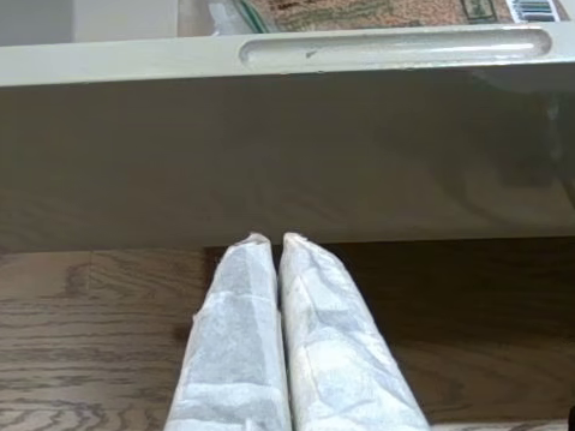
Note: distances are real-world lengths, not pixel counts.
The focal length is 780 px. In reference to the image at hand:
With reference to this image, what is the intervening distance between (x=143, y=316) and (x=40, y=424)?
173mm

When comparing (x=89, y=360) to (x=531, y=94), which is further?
(x=89, y=360)

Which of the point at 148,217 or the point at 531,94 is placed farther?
the point at 148,217

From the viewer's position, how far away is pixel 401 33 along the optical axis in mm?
339

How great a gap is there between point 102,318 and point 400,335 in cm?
34.7

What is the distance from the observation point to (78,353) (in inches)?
35.28

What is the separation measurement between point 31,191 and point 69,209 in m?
0.033

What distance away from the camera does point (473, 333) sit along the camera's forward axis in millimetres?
922

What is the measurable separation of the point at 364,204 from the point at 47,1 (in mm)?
285

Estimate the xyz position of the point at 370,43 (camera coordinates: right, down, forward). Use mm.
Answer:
(33, -69, 337)

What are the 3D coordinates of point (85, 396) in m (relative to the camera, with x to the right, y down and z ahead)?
(-0.233, 0.209, 0.879)

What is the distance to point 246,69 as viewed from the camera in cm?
33.0

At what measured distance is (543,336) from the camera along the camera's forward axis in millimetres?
923

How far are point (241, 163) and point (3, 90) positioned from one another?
0.432 feet

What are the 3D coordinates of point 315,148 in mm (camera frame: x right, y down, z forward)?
(13, -33, 404)

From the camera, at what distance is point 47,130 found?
14.36 inches

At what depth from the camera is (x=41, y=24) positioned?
578 mm

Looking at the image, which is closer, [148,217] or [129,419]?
[148,217]

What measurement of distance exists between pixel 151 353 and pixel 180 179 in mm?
510

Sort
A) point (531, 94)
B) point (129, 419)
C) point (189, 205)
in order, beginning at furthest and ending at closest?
point (129, 419) > point (189, 205) > point (531, 94)

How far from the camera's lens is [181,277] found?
0.933 metres

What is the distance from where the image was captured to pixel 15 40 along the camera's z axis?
0.574 meters

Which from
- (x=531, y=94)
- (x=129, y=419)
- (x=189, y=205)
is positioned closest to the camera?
(x=531, y=94)
